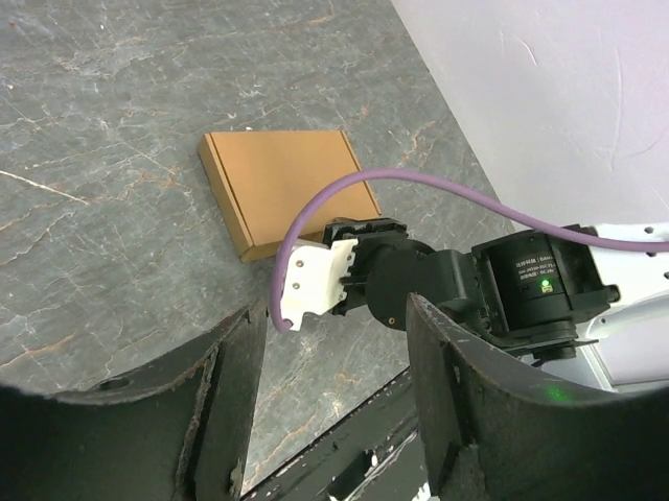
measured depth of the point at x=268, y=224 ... 42.6 centimetres
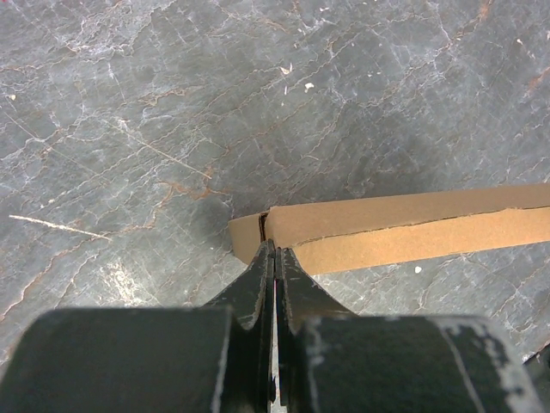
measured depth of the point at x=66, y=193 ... 24.6 centimetres
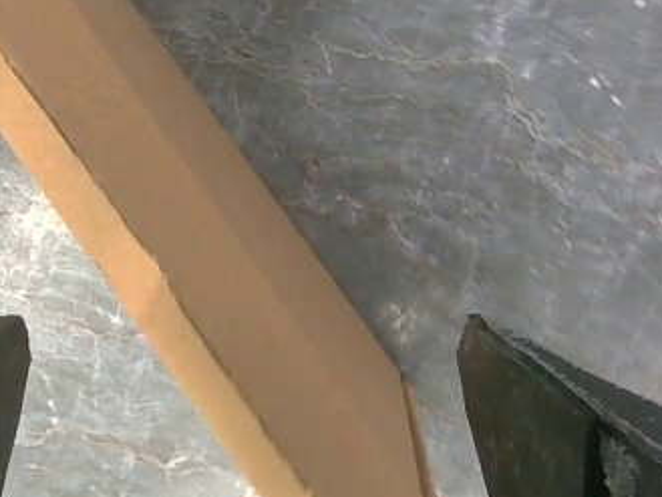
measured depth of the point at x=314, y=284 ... 25.8 centimetres
